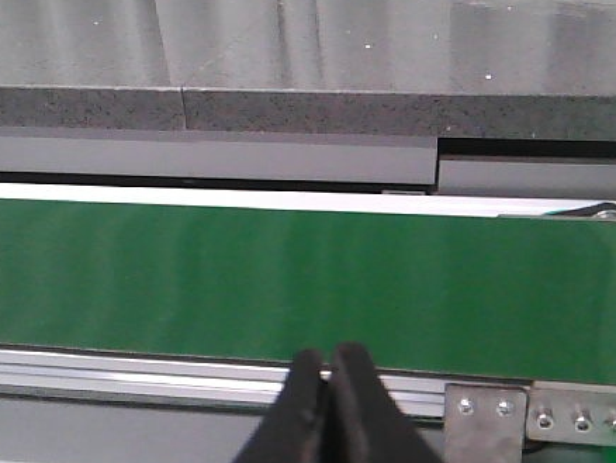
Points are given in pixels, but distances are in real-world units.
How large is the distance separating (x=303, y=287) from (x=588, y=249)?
16.1cm

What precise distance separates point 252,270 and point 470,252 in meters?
0.121

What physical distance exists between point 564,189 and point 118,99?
0.397 metres

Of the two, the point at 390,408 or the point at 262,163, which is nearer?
the point at 390,408

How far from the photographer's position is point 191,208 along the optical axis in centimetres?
44.4

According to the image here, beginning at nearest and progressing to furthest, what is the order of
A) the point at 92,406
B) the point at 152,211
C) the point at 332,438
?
the point at 332,438
the point at 92,406
the point at 152,211

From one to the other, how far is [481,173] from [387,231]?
0.758 feet

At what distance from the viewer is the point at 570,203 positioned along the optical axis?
0.597m

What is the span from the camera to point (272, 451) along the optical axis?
8.2cm

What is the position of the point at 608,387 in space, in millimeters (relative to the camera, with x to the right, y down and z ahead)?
(122, 63, 283)

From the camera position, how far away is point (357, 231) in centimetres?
41.1

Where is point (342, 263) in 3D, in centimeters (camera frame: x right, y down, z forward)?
(1.9, 1.8, 38.0)

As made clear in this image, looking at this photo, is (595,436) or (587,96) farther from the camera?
(587,96)

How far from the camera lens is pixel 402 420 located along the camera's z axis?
0.290ft

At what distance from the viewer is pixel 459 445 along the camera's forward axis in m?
0.305

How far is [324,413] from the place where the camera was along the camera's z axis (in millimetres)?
91

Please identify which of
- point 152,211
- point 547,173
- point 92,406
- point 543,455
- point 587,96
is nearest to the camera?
point 543,455

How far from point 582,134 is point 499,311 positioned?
28.8 centimetres

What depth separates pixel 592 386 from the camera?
0.933ft

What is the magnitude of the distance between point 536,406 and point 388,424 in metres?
0.223

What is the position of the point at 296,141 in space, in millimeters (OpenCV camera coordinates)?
(-11, -80, 613)

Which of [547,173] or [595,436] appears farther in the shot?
[547,173]

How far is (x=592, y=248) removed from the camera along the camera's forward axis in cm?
38.5
